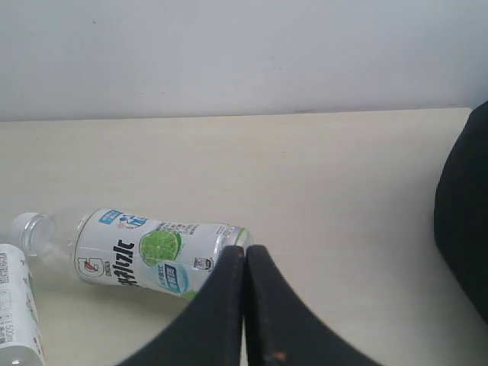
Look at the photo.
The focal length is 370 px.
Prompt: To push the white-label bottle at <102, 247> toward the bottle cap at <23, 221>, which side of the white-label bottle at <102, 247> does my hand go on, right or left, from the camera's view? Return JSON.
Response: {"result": "right"}

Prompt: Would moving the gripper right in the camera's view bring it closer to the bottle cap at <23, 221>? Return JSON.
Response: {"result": "no"}

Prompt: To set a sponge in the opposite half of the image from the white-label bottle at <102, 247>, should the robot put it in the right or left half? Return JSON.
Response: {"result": "right"}

